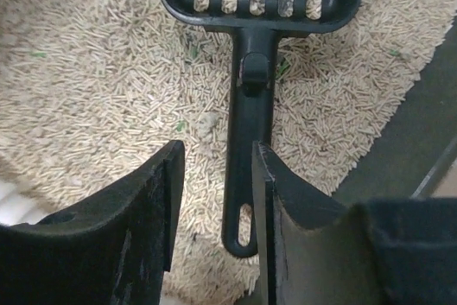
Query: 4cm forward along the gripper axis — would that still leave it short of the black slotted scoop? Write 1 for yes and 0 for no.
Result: 1
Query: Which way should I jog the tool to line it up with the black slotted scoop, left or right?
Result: Right
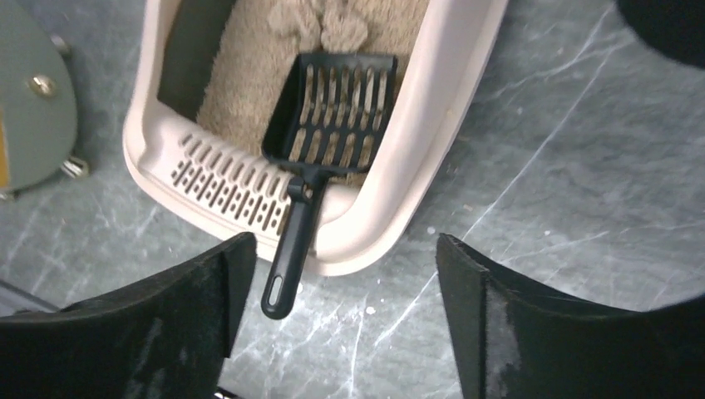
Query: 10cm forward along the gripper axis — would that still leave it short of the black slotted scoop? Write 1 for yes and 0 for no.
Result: 1
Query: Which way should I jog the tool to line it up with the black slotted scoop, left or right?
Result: Left
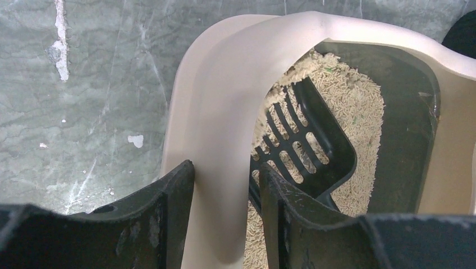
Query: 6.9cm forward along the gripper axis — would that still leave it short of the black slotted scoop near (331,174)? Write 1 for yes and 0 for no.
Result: 0
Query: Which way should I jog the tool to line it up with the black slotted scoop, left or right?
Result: Right
